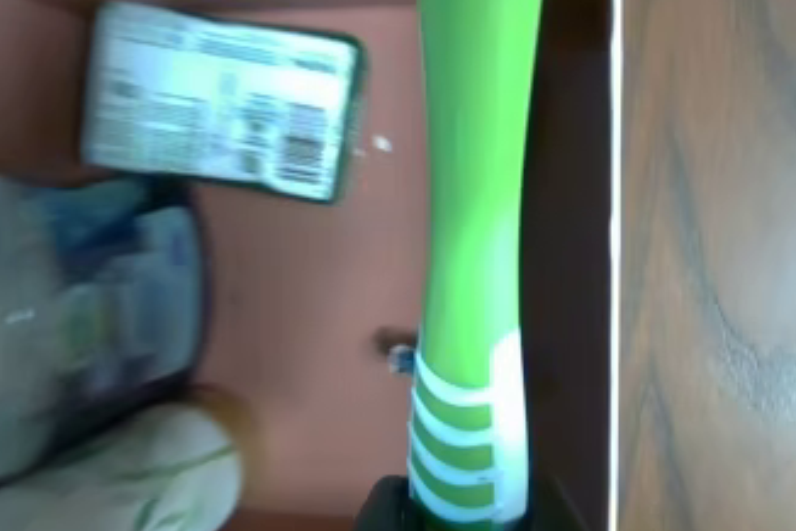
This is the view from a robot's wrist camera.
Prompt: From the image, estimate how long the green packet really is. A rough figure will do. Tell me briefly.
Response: Physically, the green packet is about 0.09 meters in length.

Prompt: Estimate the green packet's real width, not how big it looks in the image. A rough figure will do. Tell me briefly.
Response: The real-world width of the green packet is close to 0.05 meters.

